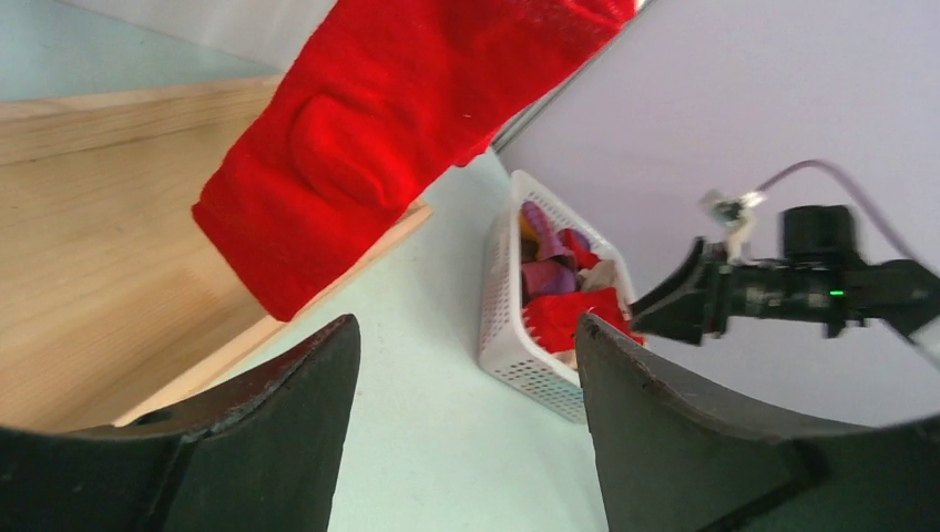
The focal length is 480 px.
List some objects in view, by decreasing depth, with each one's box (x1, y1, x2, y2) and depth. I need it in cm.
1. beige cloth: [579, 260, 617, 291]; 64.2 cm
2. purple cloth: [521, 259, 578, 299]; 59.1 cm
3. purple cloth: [521, 201, 572, 260]; 58.2 cm
4. white plastic basket: [479, 171, 635, 423]; 52.3 cm
5. wooden box: [0, 78, 289, 431]; 33.9 cm

